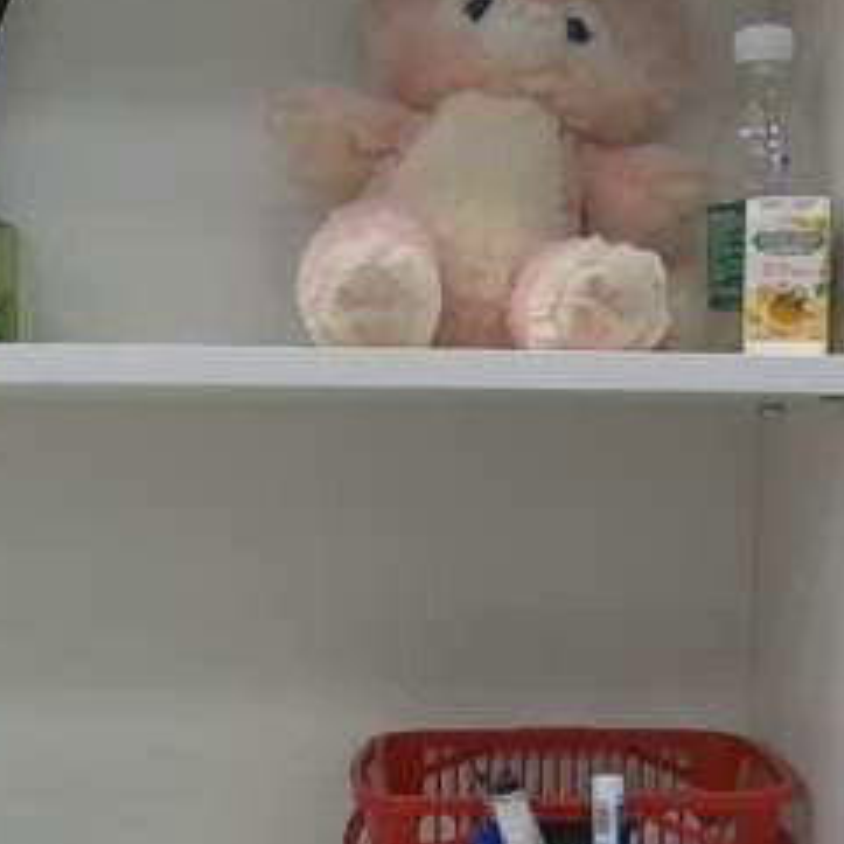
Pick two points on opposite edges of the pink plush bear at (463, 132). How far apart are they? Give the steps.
Physical size ≈ 22.1 cm
Opposite edges: (274, 131), (656, 135)
Apparent size = √((656 − 274)² + (135 − 131)²) = 382 px
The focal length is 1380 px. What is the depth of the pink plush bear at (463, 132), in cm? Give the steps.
Distance = focal length × physical size ÷ apparent size = 1380 × 22.1 ÷ 382 = 79.8 cm
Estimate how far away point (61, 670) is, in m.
0.876
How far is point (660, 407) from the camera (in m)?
0.884
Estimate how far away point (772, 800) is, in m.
0.741
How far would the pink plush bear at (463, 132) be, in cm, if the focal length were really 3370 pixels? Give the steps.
Distance = focal length × physical size ÷ apparent size = 3370 × 22.1 ÷ 382 = 195.0 cm
